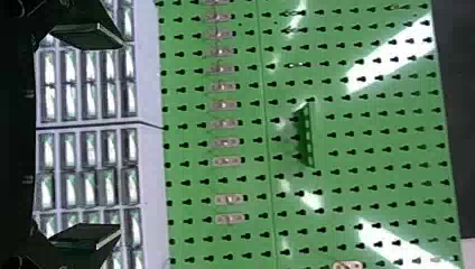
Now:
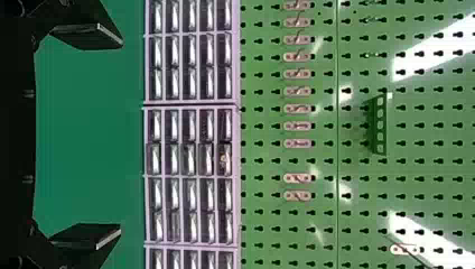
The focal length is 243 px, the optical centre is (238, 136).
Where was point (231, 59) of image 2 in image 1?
[135, 73]
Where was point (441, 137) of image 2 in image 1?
[372, 144]
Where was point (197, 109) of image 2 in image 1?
[98, 130]
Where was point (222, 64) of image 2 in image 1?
[124, 78]
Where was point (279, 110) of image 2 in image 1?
[205, 126]
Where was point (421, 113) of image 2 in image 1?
[350, 121]
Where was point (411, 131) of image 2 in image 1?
[342, 140]
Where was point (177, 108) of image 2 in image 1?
[74, 130]
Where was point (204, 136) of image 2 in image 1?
[105, 160]
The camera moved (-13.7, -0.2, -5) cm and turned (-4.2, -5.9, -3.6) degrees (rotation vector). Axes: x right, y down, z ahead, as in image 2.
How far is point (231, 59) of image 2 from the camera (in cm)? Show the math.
In image 1: (135, 73)
Lens distortion: small
With the camera's turn undone = (135, 73) rotated by (4.2, 5.9, 3.6) degrees = (166, 51)
Shift in x = 166 - 231 = -65 px
Pixels from centre = 166 - 238 = -72 px
Depth = (focal length * move right - pixels from centre * move ahead) / shift = (243 * (-13.7) - (-72) * (-5)) / (-65) = (-3329.1 - 360) / (-65) = -3689.1 / (-65) = 56.8 cm
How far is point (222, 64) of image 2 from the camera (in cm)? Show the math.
In image 1: (124, 78)
Lens distortion: small
With the camera's turn undone = (124, 78) rotated by (4.2, 5.9, 3.6) degrees = (155, 55)
Shift in x = 155 - 222 = -67 px
Pixels from centre = 155 - 238 = -83 px
Depth = (focal length * move right - pixels from centre * move ahead) / shift = (243 * (-13.7) - (-83) * (-5)) / (-67) = (-3329.1 - 415) / (-67) = -3744.1 / (-67) = 55.9 cm
